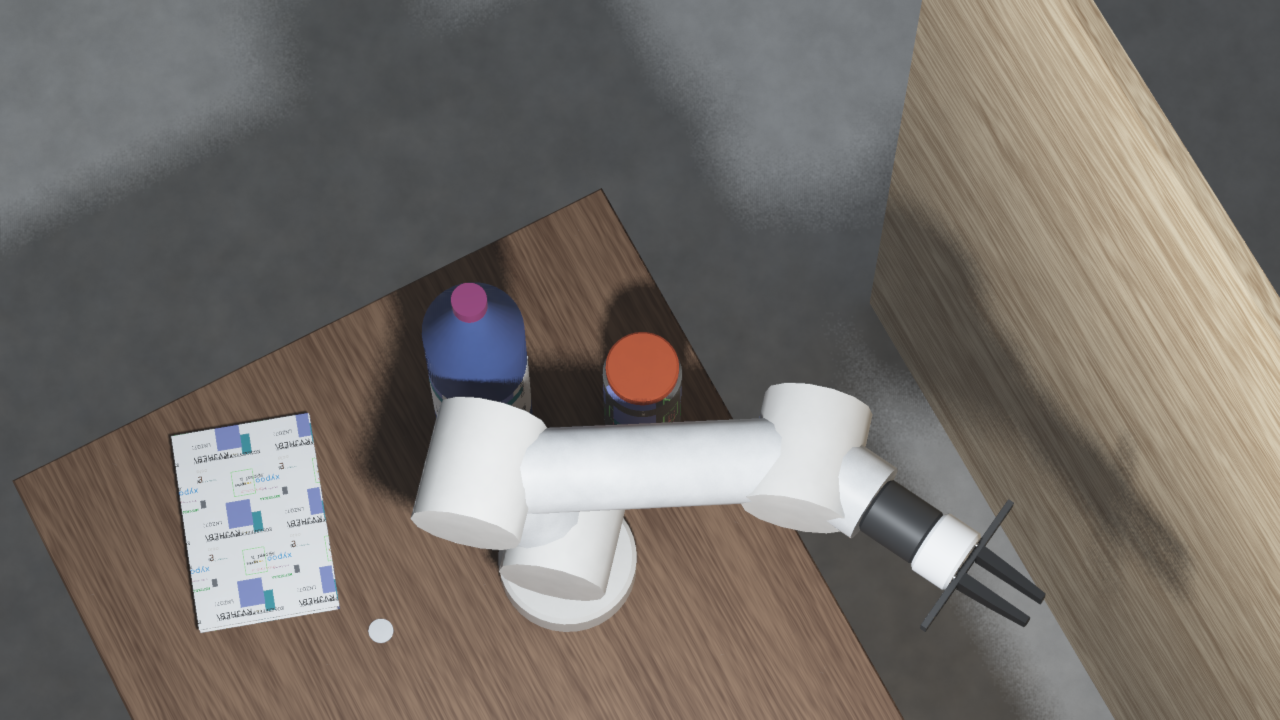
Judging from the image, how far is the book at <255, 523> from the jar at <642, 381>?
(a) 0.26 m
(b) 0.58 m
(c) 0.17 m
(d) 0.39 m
(d)
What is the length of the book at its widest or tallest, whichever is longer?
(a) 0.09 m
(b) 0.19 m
(b)
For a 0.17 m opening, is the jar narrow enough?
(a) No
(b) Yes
(b)
